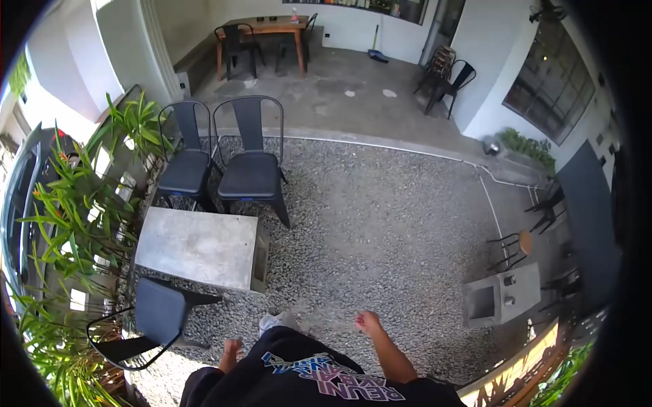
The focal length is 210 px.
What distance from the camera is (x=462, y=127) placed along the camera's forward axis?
72.57 inches

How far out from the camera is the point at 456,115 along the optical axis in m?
1.84

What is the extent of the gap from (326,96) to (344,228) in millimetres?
1377

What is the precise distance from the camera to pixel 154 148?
1431 millimetres

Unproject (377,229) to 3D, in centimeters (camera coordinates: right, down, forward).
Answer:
(53.8, 24.4, 155.7)

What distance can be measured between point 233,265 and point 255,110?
2.983 feet

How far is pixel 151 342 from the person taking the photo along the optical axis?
73.0cm

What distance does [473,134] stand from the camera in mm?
1776

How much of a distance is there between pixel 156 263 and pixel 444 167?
261.1cm

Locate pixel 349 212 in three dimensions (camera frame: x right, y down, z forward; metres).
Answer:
(0.329, 0.117, 1.636)

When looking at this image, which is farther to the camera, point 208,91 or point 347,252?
point 208,91

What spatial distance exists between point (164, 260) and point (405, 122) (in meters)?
2.35

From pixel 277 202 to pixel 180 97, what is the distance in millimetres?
1873

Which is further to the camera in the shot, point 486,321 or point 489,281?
point 486,321

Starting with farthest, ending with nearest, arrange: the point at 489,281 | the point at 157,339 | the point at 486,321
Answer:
1. the point at 486,321
2. the point at 489,281
3. the point at 157,339

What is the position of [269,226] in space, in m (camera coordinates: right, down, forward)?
(-0.293, 0.216, 1.541)

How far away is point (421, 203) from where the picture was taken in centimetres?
165.6

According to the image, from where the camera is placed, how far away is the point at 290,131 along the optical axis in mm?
1955

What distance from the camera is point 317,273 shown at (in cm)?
140.7

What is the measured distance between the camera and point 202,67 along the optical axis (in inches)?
84.62

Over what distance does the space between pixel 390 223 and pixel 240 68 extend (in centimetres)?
244.3

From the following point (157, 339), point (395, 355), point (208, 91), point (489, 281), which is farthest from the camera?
point (208, 91)

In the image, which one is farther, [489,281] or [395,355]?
[489,281]
